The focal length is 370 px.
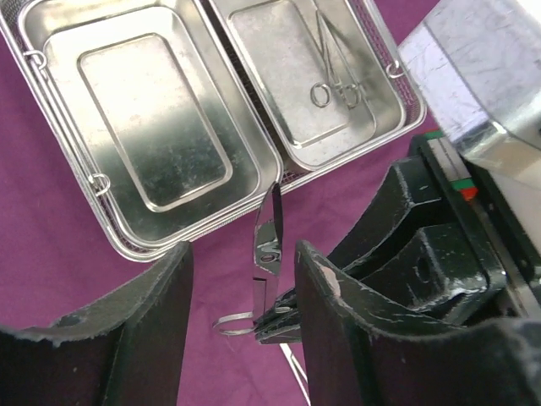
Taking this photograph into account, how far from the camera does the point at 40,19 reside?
0.302 metres

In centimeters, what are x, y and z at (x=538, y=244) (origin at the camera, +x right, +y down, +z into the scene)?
(7.6, 1.2, 10.8)

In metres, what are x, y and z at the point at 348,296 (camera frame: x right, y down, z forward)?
(0.019, 0.023, 0.090)

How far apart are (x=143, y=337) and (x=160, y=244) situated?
22.5 cm

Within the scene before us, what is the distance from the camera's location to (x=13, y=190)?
12.07 inches

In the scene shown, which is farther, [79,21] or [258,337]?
[79,21]

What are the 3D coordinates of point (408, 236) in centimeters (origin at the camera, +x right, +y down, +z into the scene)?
(5.1, 1.2, 13.8)

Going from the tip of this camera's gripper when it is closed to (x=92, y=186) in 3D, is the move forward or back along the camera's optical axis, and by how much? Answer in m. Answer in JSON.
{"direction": "forward", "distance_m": 0.121}

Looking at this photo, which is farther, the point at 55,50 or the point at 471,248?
the point at 55,50

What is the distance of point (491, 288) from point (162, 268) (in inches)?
3.80

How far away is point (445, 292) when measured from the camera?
110mm

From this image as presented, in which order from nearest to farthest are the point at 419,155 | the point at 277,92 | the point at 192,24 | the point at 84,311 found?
1. the point at 84,311
2. the point at 419,155
3. the point at 192,24
4. the point at 277,92

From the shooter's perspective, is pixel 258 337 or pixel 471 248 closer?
pixel 471 248

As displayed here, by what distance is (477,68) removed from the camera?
0.079 m

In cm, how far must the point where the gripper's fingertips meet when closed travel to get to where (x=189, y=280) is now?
2.6

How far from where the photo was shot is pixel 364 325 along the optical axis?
0.230 feet

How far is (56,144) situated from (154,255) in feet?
0.503

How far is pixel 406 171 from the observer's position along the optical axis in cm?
13.1

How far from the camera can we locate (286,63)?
0.420 m

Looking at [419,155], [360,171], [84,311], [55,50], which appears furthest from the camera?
[360,171]

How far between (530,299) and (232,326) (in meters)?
0.285

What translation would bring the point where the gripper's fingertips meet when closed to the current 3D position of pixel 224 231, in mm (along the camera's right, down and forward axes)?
(-36, 10, 219)

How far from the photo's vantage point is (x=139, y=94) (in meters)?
0.354

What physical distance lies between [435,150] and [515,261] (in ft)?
0.144

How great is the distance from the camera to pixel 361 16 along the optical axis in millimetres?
408

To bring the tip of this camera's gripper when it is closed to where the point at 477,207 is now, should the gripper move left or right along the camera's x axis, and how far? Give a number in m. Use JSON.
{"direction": "right", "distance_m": 0.080}

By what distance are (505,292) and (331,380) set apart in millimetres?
63
